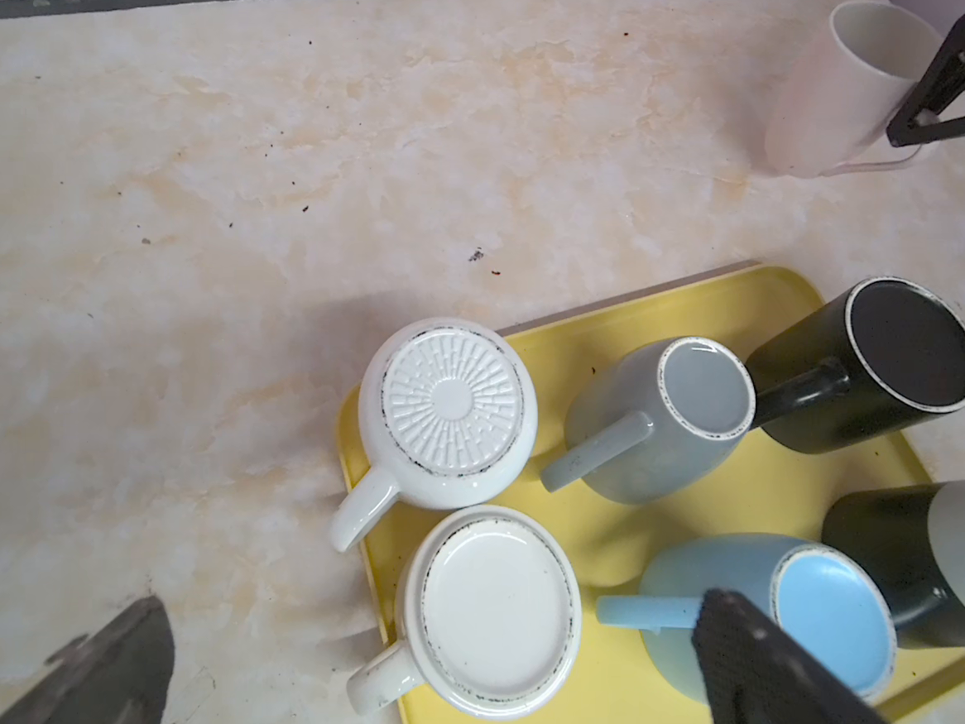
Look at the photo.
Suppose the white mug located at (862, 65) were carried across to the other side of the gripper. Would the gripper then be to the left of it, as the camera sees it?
no
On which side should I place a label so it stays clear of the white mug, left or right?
left
